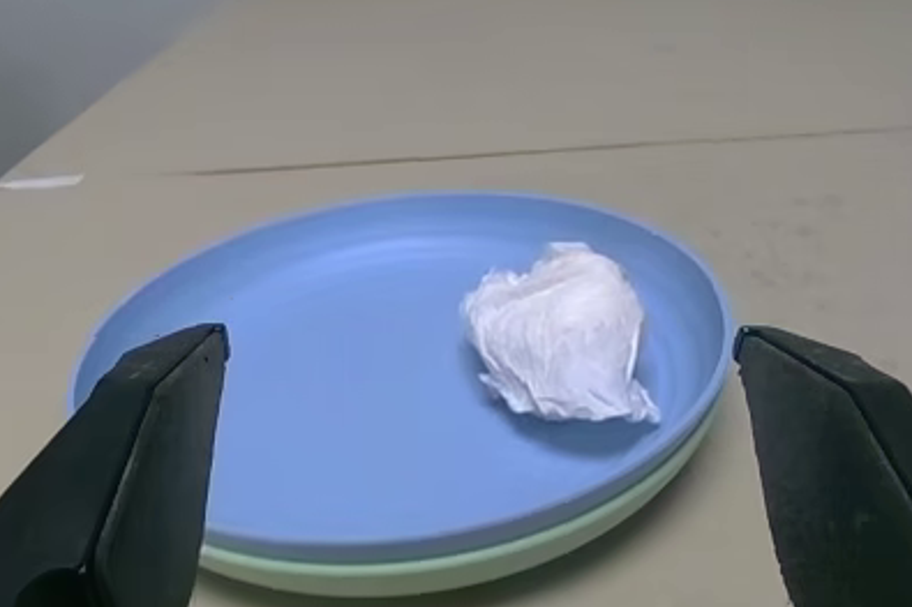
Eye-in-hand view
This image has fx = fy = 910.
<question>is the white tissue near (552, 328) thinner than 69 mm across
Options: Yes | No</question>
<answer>Yes</answer>
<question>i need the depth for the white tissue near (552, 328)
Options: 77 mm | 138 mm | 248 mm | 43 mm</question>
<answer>248 mm</answer>
